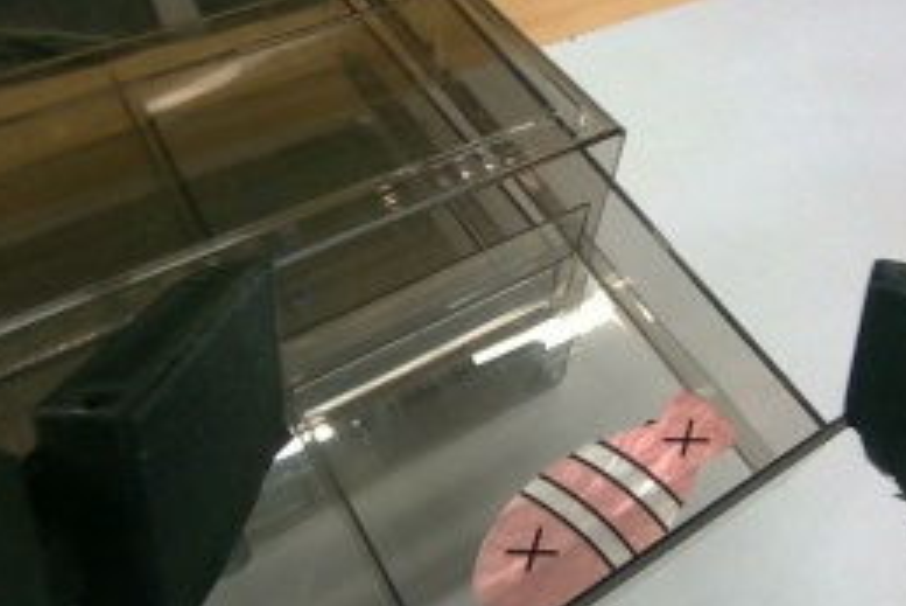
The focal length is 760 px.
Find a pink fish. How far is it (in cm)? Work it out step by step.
Position in the image: (596, 509)
Edge pixels: (476, 590), (725, 421)
Size in pixels = sqrt((725 - 476)^2 + (590 - 421)^2) = 301 px
Physical size: about 5.7 cm
Distance from the camera = focal length * physical size / size in pixels = 760 * 5.7 / 301 = 14.4 cm
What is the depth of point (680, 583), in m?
0.204
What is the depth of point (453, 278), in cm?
15.4
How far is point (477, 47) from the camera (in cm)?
17.9
